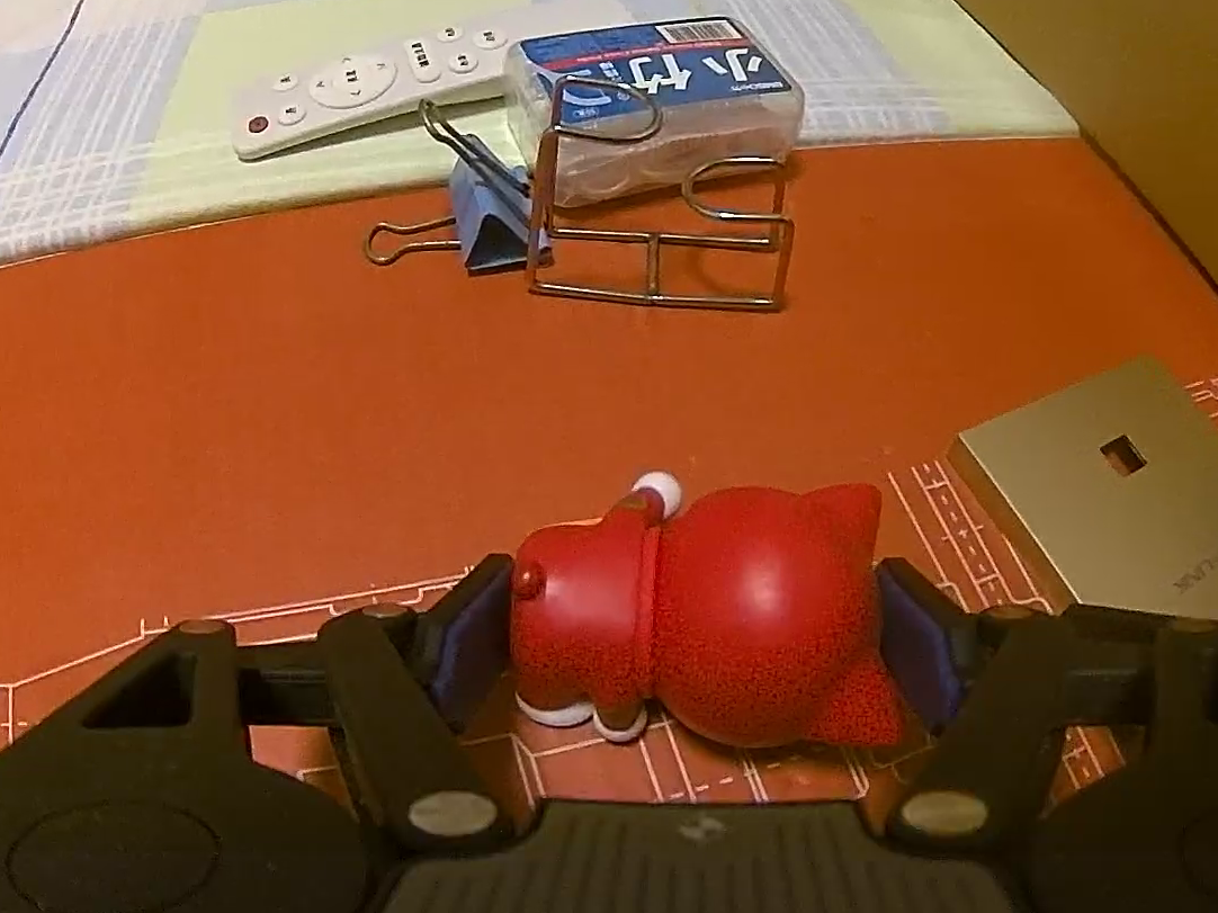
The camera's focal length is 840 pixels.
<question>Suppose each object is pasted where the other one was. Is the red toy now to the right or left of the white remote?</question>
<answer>left</answer>
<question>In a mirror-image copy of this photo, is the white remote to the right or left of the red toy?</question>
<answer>right</answer>
